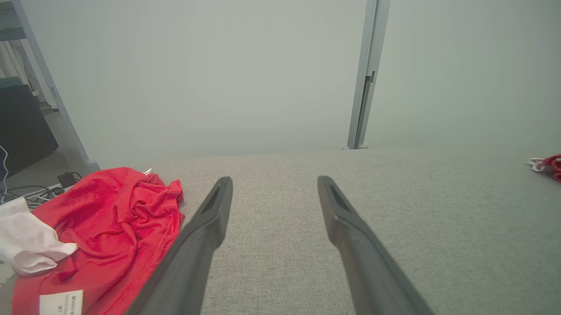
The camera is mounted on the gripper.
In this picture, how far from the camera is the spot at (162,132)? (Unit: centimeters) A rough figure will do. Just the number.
75

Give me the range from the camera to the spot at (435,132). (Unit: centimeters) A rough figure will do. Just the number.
82

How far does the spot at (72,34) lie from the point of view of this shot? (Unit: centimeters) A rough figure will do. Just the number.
58

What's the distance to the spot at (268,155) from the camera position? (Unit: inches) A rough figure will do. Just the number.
19

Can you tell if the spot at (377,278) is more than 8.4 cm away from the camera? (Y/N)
N

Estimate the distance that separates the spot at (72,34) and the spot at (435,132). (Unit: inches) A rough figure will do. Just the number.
49

